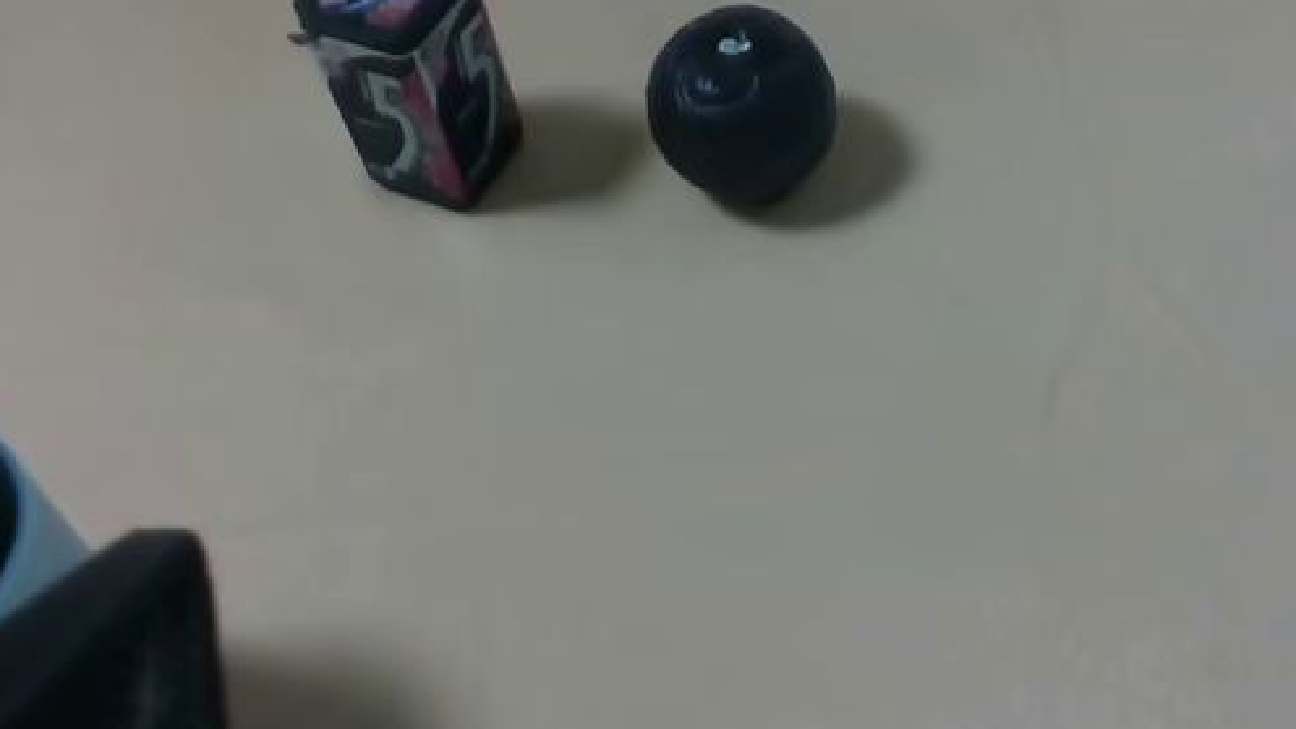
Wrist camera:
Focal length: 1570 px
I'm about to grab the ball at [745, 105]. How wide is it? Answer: approximately 6.0 cm
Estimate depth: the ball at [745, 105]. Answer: approximately 46.6 cm
